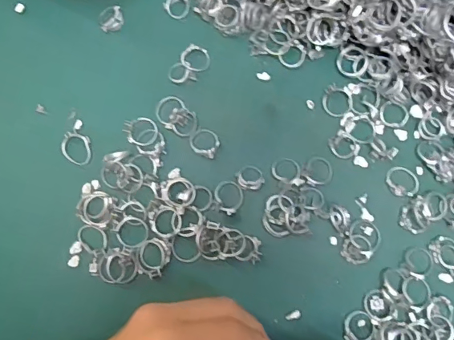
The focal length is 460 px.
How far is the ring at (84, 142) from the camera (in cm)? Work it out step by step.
Edges: (76, 132), (76, 164)
Physical span ≈ 2.3 cm
Apparent span = 164 − 132 = 32 px
Depth = focal length × physical span ÷ apparent span = 460 × 2.3 ÷ 32 = 33.1 cm
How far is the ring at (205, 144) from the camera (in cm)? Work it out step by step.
Edges: (190, 136), (218, 148)
Physical span ≈ 2.2 cm
Apparent span = √((218 − 190)² + (148 − 136)²) = 30 px
Depth = focal length × physical span ÷ apparent span = 460 × 2.2 ÷ 30 = 33.7 cm
